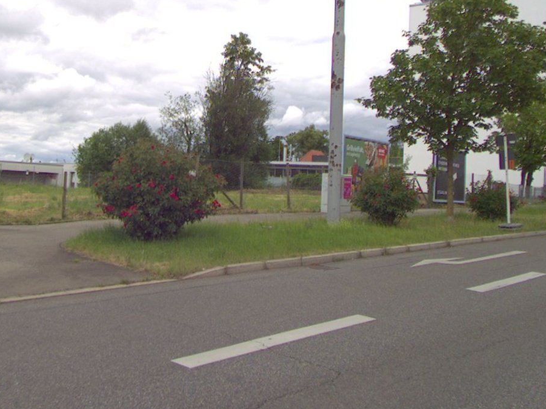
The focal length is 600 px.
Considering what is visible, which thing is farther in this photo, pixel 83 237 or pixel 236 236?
pixel 236 236

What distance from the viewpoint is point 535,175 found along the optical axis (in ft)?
177

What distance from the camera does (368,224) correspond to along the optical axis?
16.6 m

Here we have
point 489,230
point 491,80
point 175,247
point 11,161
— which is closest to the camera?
point 175,247

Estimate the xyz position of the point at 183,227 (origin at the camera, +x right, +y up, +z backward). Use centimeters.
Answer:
(-189, -47, -1265)

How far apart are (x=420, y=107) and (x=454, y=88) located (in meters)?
1.91

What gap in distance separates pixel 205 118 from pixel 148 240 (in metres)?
44.2

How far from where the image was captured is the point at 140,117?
49.6 metres

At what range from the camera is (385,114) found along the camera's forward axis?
2288cm

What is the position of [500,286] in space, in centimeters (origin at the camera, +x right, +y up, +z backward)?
(333, -117, -996)

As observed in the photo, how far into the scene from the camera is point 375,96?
2163 cm

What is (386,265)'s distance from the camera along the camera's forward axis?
11.6 meters

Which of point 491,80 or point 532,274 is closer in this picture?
point 532,274

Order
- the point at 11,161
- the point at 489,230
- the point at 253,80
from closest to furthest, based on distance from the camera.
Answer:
1. the point at 489,230
2. the point at 11,161
3. the point at 253,80

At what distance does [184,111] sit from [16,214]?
37.9m

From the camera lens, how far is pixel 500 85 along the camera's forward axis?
20.8 meters

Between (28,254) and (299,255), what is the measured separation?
194 inches

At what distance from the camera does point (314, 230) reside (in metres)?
14.5

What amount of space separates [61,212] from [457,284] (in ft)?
35.9

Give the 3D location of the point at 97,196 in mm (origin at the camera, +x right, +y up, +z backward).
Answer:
(-3484, 133, -11596)

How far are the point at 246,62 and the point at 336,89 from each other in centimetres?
4280

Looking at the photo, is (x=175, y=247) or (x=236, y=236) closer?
(x=175, y=247)

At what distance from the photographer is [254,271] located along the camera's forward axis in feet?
33.3
